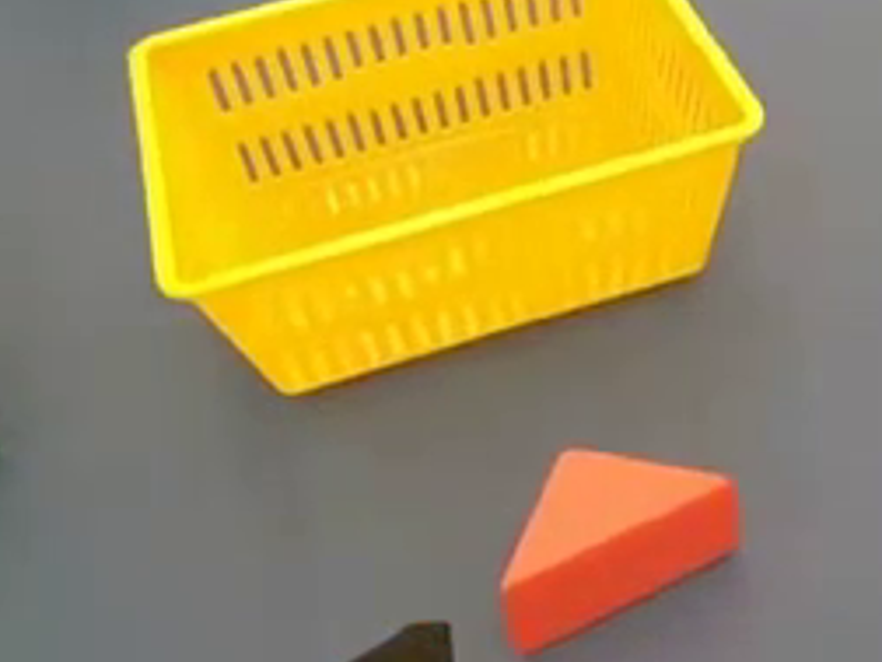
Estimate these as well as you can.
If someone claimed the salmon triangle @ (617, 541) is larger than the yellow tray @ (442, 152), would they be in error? Yes
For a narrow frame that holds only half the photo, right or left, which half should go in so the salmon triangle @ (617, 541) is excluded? Left
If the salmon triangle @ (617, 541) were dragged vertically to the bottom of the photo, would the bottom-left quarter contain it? No
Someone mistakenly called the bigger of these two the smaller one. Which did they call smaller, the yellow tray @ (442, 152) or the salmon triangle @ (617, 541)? The yellow tray
